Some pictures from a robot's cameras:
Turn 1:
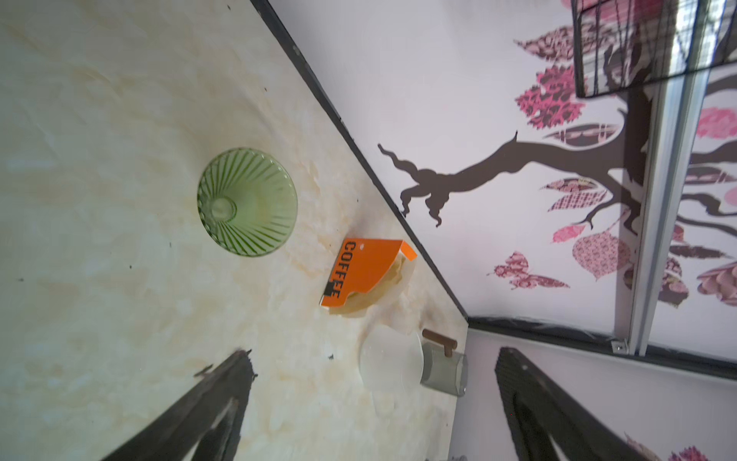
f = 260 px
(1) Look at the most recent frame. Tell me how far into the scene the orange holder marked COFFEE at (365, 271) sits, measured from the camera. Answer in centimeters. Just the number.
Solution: 38.0
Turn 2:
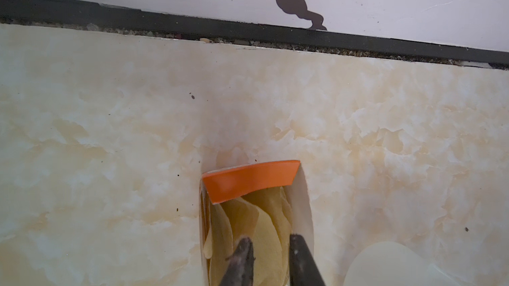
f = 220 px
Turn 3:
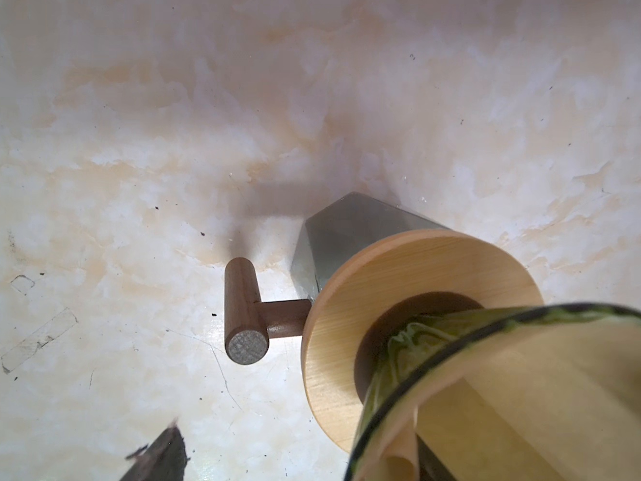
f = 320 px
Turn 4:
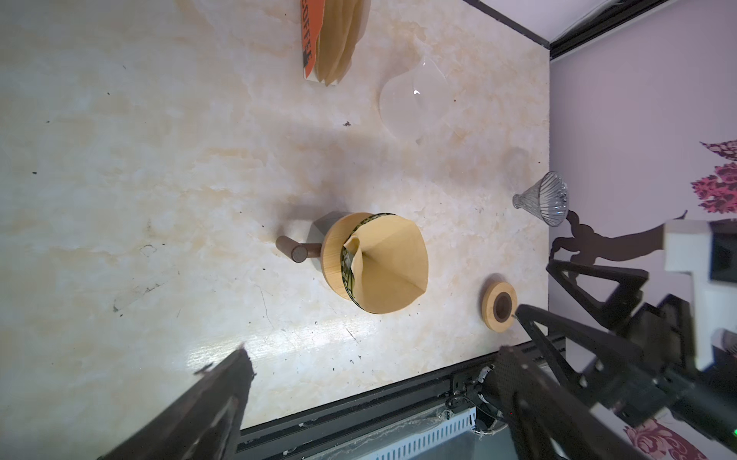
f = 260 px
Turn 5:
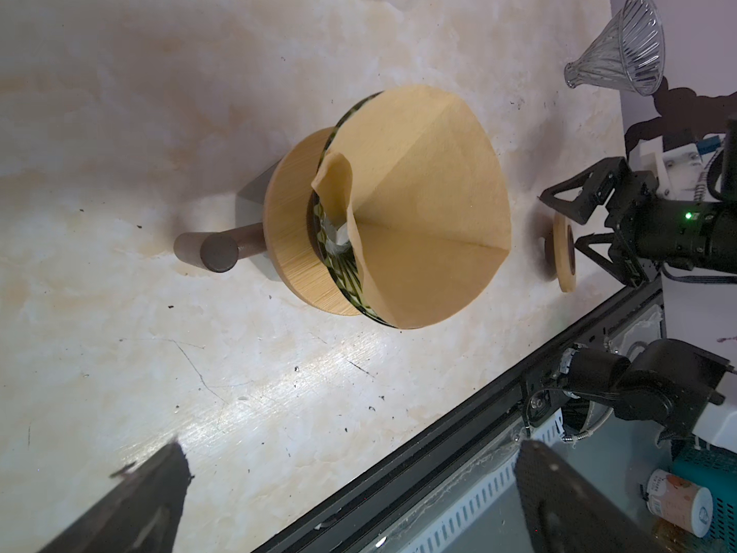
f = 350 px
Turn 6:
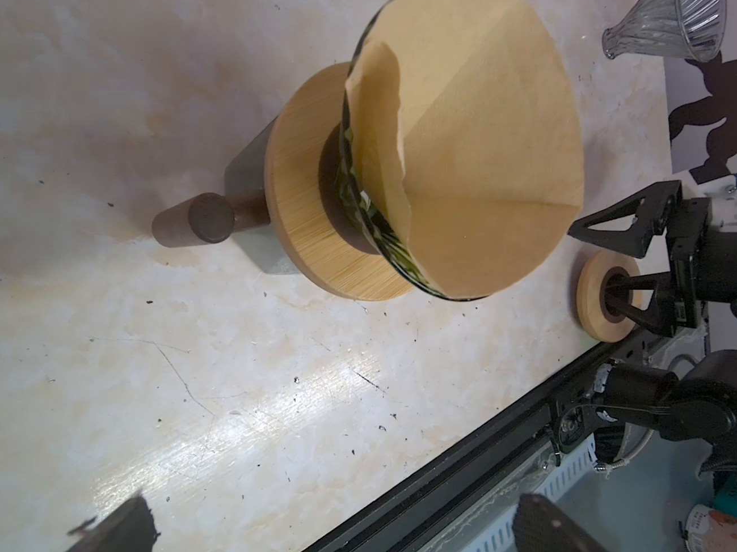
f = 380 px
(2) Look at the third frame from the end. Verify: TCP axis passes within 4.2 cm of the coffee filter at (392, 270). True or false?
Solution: false
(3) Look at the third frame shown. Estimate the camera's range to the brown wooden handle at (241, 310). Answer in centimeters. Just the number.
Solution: 14.5
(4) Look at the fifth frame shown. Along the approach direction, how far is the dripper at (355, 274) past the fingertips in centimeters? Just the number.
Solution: 5.4
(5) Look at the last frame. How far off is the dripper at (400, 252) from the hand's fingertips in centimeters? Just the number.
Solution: 7.2
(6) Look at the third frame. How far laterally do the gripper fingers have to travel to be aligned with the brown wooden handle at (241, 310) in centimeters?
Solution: 1.8 left
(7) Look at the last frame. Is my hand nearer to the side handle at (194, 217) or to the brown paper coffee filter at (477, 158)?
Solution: side handle
